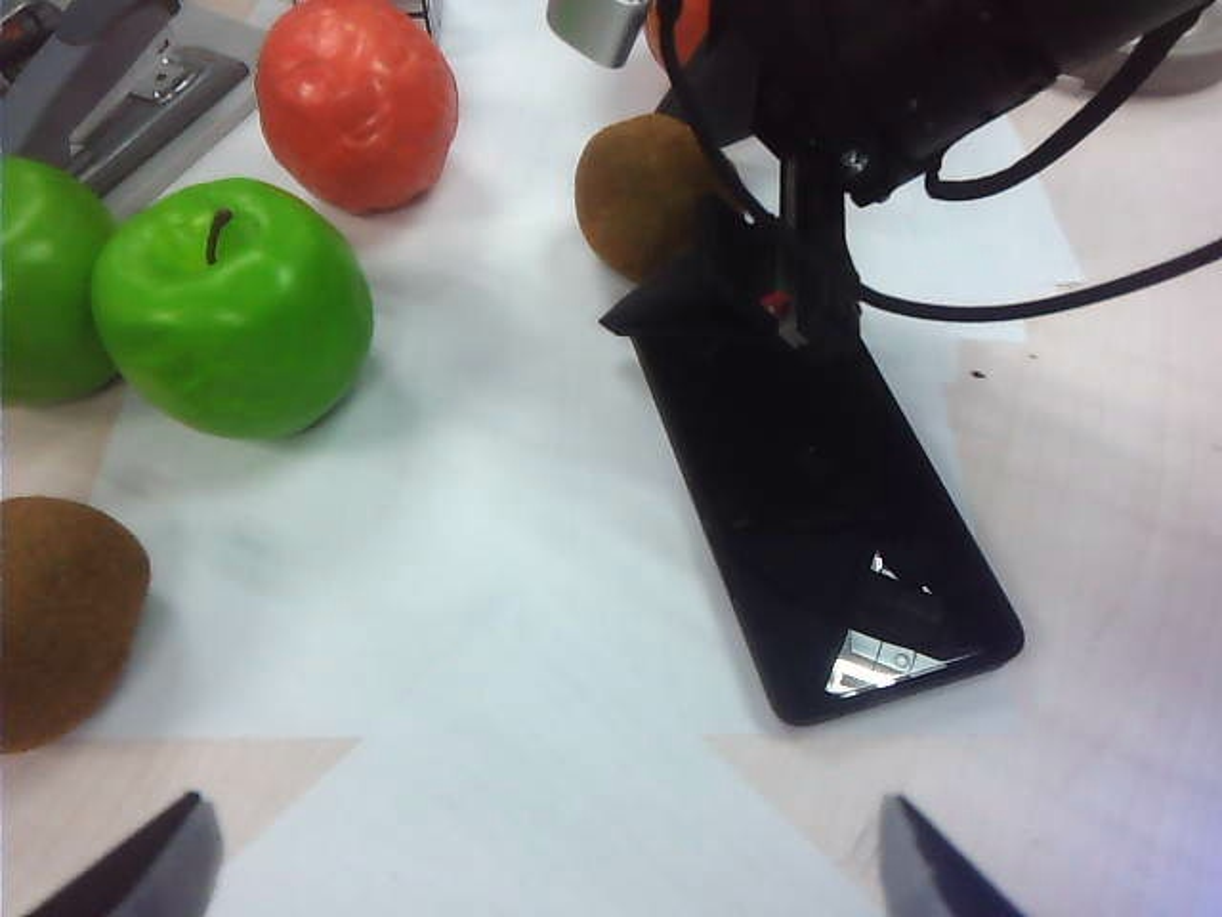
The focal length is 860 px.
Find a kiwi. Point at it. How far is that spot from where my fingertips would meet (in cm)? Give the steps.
Where the fingertips would meet: at (542, 808), depth ≈ 9.5 cm
Kiwi: at (73, 568), depth ≈ 23.4 cm
Ahead = object depth − fingertip depth = 23.4 − 9.5 = 13.9 cm
Right of the fingertips ≈ -14.0 cm
Down from the fingertips ≈ -0.9 cm
Straight-line distance = √(ahead² + right² + down²) = √(13.9² + (-14.0)² + (-0.9)²) = 19.7 cm
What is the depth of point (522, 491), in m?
0.30
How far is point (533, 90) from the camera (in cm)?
40.6
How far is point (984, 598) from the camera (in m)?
0.27
